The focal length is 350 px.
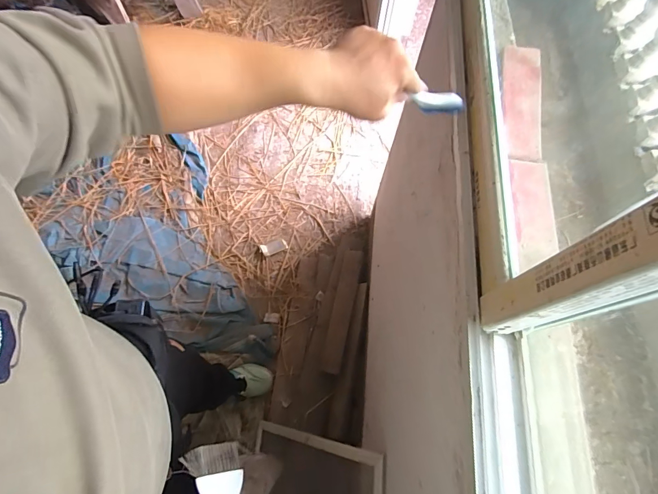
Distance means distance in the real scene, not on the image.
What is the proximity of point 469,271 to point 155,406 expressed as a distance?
43.1cm

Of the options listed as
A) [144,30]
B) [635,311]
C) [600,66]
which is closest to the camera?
[144,30]

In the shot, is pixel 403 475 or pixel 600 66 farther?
pixel 600 66

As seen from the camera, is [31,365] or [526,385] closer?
[31,365]

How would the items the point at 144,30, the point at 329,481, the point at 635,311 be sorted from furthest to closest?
the point at 635,311
the point at 329,481
the point at 144,30

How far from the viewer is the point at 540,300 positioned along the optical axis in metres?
0.308

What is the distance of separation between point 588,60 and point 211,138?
6.630 ft

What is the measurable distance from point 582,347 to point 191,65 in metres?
1.692

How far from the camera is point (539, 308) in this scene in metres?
0.313

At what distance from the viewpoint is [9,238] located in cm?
21.3

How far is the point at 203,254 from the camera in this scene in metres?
1.483

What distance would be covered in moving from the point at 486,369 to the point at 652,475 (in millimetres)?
1416

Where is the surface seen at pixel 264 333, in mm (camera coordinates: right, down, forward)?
(-247, 332, 1358)

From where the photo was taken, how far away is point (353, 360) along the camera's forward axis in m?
1.261

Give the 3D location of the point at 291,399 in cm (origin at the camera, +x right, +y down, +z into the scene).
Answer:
(-13.2, 53.9, 125.5)

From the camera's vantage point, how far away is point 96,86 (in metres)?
0.292

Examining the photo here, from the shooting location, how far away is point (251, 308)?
1408 millimetres

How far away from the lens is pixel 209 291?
1.418 m

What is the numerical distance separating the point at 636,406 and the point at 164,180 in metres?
2.158

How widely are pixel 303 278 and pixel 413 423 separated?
69.5 centimetres

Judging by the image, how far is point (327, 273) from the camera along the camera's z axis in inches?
57.35

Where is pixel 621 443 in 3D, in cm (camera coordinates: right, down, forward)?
(106.6, 71.8, 129.4)

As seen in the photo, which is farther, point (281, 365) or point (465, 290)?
point (281, 365)
